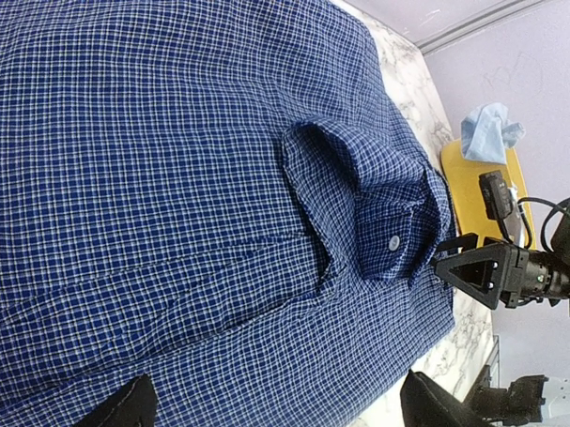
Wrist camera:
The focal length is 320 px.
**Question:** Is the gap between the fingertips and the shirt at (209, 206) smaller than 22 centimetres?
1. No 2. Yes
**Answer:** 2

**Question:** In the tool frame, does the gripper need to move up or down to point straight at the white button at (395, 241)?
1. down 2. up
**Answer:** 1

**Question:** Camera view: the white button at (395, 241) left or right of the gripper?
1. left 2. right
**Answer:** 2

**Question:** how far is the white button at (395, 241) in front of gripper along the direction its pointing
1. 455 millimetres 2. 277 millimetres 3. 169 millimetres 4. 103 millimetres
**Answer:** 3

